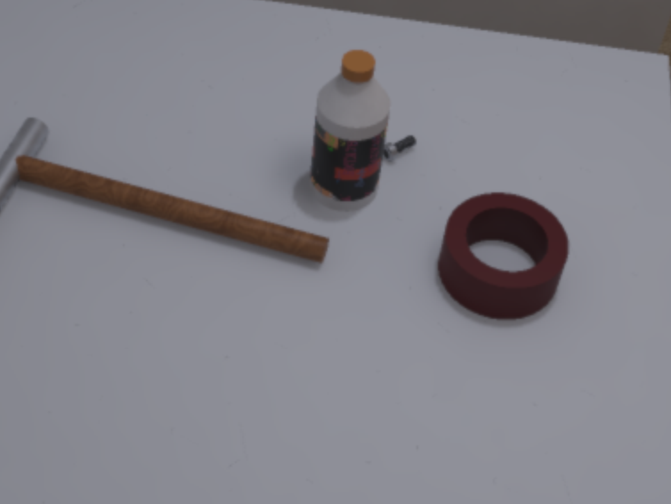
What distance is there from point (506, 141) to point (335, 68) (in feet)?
0.665

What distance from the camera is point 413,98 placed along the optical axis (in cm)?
132.8

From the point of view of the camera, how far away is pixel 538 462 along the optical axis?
1.059 metres

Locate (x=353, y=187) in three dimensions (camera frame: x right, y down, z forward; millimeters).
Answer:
(17, -61, 1194)

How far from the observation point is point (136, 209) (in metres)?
1.184

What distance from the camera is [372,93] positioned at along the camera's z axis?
1.128 metres

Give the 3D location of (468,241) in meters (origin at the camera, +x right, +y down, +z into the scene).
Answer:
(0.127, -0.010, 1.194)

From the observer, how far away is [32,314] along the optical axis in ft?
3.655

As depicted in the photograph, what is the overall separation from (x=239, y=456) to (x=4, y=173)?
0.370 meters

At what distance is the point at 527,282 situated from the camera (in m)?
1.119

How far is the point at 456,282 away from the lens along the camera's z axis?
114.4 cm

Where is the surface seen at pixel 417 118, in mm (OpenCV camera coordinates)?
(86, -140, 1310)

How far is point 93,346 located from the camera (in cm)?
109.7

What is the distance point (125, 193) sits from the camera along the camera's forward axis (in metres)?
1.182
